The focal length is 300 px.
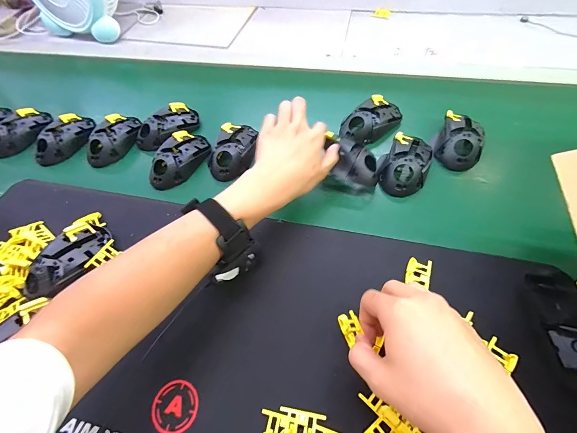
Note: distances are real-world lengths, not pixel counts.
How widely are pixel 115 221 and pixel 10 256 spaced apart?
5.33 inches

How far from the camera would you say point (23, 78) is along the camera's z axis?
85.8 centimetres

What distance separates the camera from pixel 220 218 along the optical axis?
0.381 meters

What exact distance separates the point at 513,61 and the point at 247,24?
612 mm

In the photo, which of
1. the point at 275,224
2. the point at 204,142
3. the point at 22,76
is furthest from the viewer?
the point at 22,76

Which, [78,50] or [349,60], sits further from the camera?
[78,50]

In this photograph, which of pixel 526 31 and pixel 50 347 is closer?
pixel 50 347

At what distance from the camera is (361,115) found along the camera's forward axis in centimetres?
48.7

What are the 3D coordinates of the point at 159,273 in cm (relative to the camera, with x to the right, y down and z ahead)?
(-11.4, 5.0, 26.3)

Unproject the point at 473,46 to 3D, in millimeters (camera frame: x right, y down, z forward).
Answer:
(400, -367, 640)

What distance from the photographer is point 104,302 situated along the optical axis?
0.239 m

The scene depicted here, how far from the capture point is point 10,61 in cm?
80.4

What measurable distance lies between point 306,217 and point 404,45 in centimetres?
49.2

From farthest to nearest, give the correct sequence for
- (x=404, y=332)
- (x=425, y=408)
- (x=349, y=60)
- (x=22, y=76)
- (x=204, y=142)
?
(x=22, y=76) > (x=349, y=60) > (x=204, y=142) > (x=404, y=332) > (x=425, y=408)

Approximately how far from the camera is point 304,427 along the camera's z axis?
0.281m

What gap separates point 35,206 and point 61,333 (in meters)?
0.332

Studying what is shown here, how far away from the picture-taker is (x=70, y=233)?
39.5 centimetres

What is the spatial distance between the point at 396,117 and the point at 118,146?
48.2 cm

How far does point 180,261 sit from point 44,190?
0.350m

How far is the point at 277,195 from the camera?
328mm

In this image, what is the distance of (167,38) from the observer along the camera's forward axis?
0.829 metres

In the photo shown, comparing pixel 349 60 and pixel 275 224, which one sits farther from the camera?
pixel 349 60

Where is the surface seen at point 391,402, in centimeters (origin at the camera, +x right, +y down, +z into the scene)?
(7.3, 13.2, 21.1)
